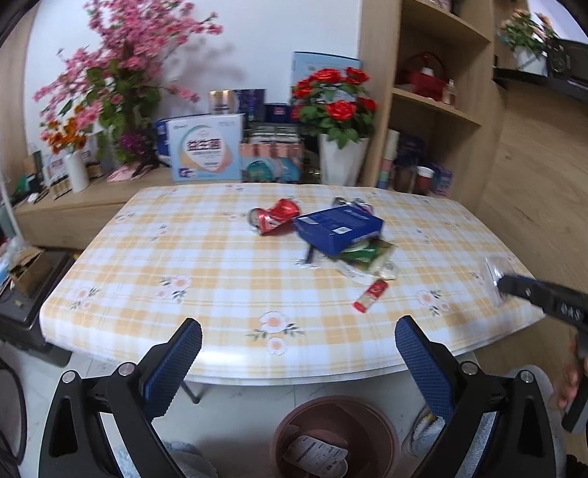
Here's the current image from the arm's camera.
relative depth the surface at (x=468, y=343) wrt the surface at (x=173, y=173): -50.6 cm.
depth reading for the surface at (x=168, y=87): 78.2 cm.
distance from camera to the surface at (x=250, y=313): 33.1 cm.
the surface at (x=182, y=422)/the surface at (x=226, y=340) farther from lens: The surface at (x=182, y=422).
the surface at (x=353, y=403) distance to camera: 41.5 cm.
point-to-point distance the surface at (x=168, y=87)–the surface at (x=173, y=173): 41.8 cm.
